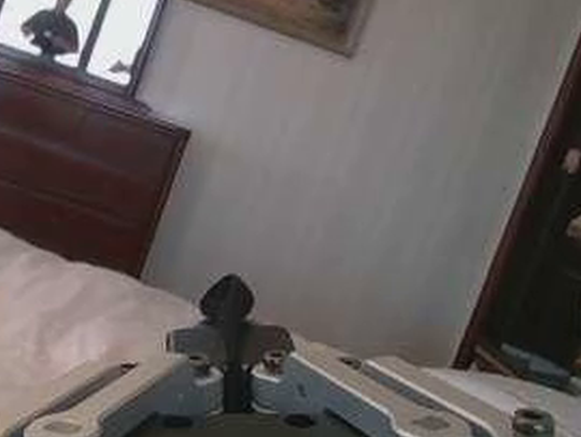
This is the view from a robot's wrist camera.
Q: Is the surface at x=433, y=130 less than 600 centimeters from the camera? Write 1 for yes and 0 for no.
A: 1
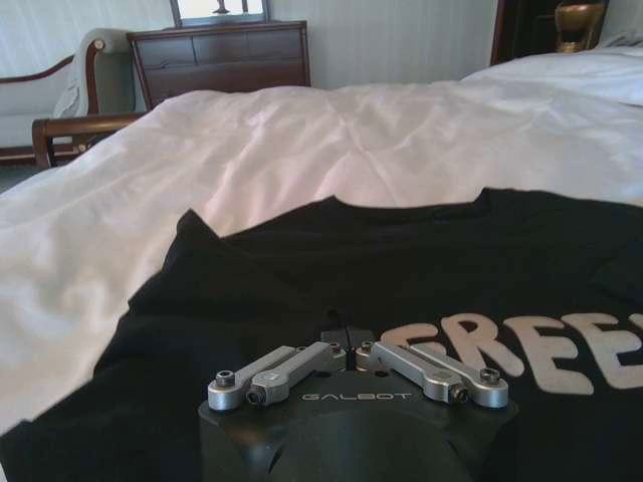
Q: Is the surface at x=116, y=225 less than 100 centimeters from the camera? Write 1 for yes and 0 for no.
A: 1
